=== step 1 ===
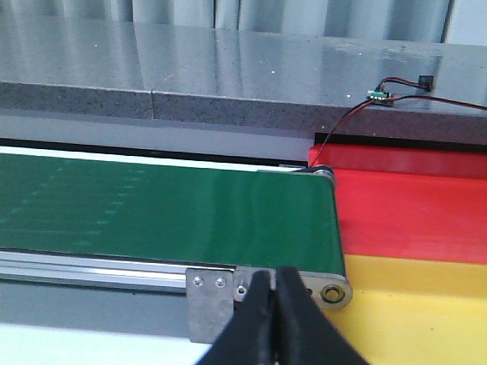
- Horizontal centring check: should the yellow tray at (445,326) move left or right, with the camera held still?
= left
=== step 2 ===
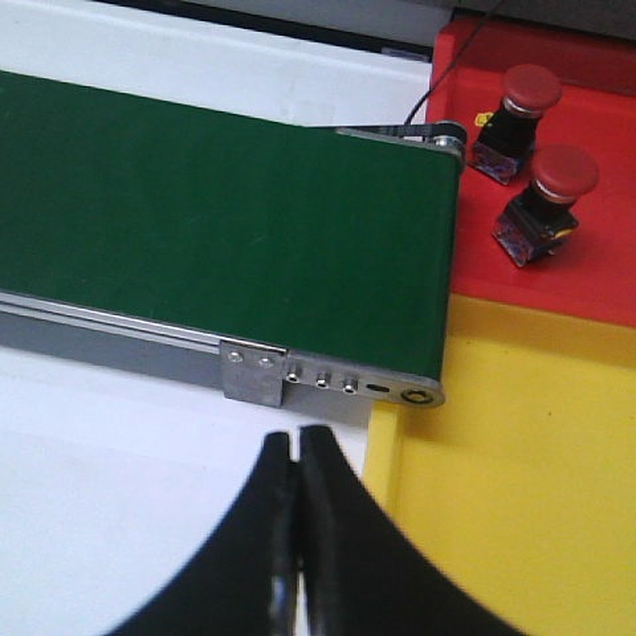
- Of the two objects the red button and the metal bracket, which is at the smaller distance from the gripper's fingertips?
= metal bracket
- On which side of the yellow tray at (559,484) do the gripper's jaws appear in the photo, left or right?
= left
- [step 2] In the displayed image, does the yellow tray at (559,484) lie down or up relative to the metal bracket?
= down
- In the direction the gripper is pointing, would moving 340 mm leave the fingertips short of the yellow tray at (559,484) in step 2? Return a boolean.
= False
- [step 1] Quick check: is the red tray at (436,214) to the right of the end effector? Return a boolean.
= True
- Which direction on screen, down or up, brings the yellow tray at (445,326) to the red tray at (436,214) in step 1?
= up
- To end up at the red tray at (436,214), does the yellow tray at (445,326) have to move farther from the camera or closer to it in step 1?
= farther
